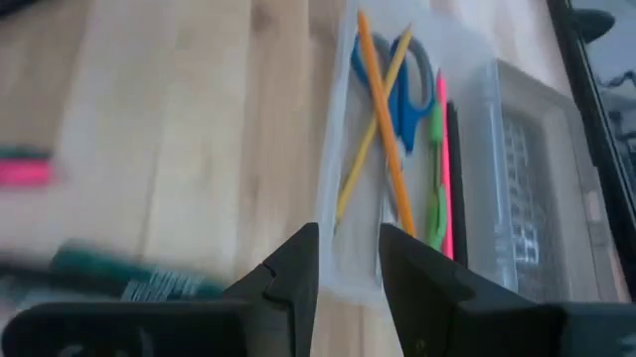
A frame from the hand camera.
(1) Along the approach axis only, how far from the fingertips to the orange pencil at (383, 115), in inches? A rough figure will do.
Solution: Approximately 5 in.
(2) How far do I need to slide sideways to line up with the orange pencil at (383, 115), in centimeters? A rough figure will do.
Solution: Right 3 cm.
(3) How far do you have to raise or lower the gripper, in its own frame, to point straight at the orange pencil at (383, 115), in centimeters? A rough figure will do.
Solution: Up 2 cm.
